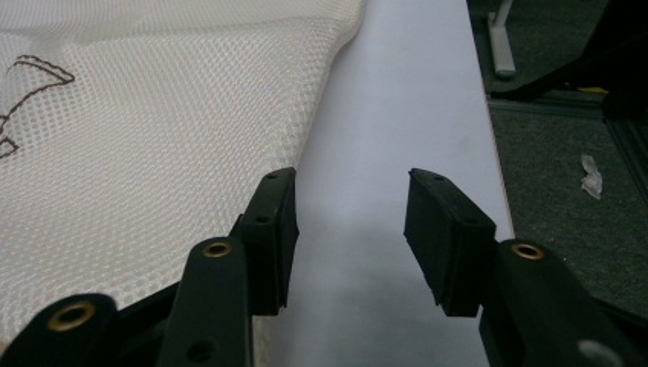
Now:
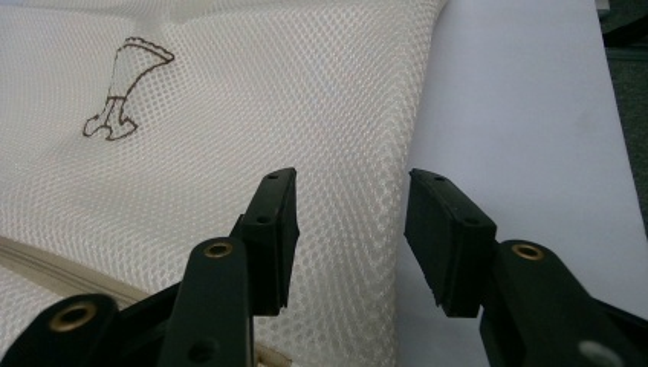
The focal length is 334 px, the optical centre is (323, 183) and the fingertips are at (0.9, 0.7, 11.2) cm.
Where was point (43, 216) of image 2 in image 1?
out of view
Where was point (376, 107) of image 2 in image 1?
[263, 124]
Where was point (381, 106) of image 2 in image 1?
[267, 122]
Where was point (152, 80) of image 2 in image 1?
[43, 99]
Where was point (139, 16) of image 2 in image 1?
[39, 35]
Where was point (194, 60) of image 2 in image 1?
[97, 82]
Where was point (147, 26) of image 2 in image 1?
[45, 46]
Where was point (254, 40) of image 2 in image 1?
[159, 64]
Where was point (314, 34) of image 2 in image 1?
[216, 59]
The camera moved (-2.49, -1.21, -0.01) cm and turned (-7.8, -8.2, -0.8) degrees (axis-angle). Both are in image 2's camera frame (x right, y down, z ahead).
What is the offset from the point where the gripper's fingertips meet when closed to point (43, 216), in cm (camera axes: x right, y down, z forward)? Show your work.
Same point in image 1: out of view, so can't triangulate
Depth by eye ≈ 17.3 cm
Right of the camera ≈ -14.7 cm
Down from the camera ≈ 1.7 cm
From the fingertips = (right, down, depth) - fingertips = (-14.7, 1.7, 17.3) - (0.9, 0.7, 11.2) = (-15.6, 1.0, 6.1) cm
Between the fingers? no
